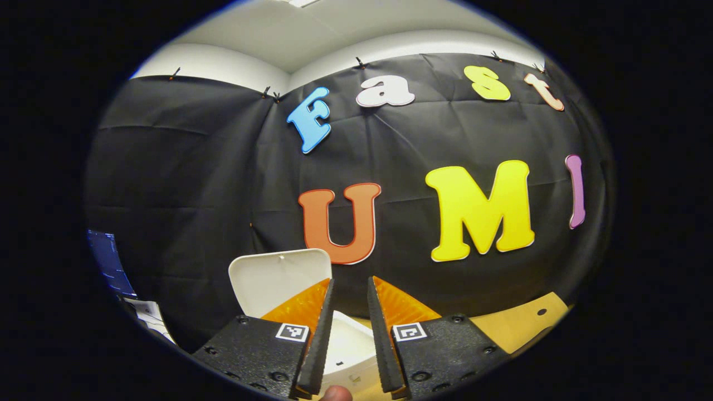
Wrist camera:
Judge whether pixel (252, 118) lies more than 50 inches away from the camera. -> Nope.
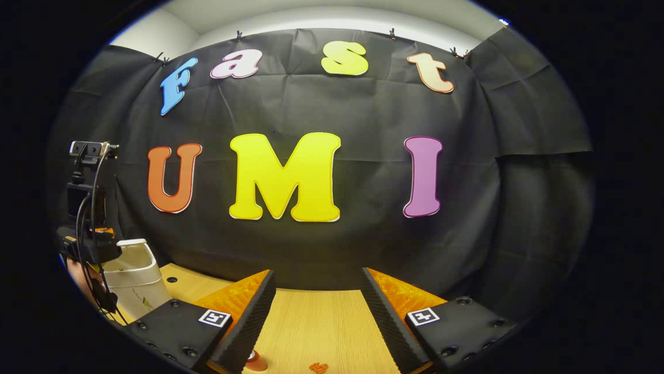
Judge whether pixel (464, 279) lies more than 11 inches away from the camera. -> Yep.
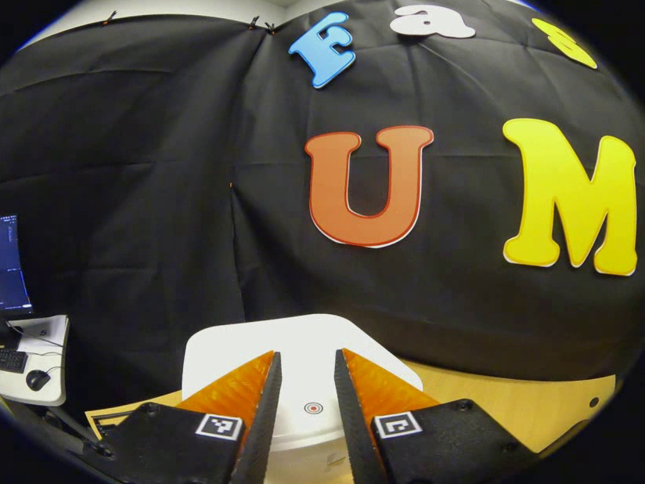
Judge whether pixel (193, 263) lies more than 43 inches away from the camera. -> Nope.
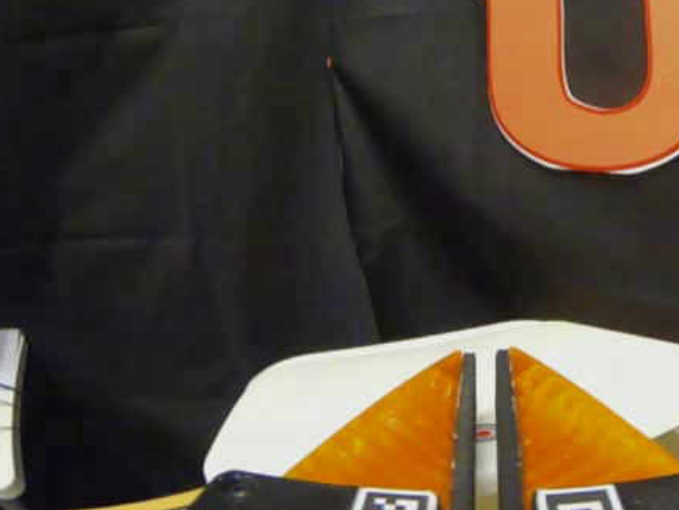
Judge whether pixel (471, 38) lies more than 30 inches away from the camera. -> Nope.
